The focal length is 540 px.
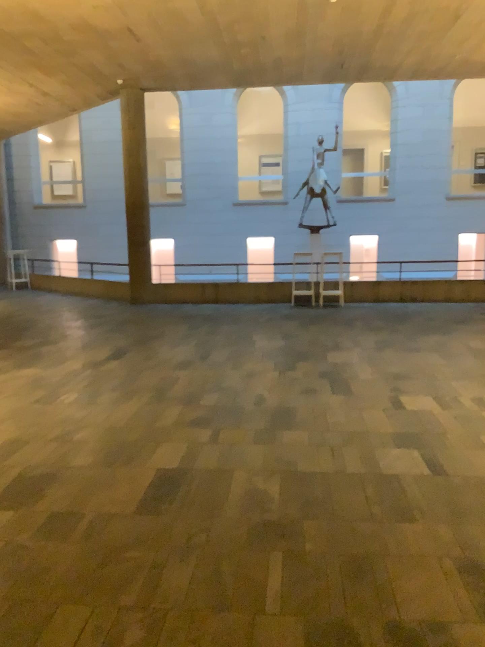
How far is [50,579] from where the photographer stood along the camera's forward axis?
2471 millimetres

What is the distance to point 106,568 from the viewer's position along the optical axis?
2.54 meters

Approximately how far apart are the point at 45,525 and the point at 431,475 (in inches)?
92.4

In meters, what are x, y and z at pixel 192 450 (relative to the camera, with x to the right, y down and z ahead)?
(-0.36, 0.96, 3.90)

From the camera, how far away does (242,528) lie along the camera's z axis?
9.43 feet

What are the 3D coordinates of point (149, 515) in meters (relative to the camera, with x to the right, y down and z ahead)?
(-0.51, 1.11, 3.01)

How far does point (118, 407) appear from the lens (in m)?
4.86

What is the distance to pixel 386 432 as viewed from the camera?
4.22m

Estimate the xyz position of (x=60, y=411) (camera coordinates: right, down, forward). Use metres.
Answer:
(-1.59, 0.84, 4.75)

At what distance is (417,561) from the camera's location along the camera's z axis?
2576 mm

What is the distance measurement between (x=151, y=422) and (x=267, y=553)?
6.71 ft

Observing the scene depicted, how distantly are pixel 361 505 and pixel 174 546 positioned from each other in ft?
3.59

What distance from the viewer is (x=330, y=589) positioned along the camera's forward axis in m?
2.38

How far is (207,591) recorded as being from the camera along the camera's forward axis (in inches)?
93.3

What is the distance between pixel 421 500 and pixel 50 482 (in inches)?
89.5

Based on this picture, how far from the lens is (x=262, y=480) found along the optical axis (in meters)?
3.42
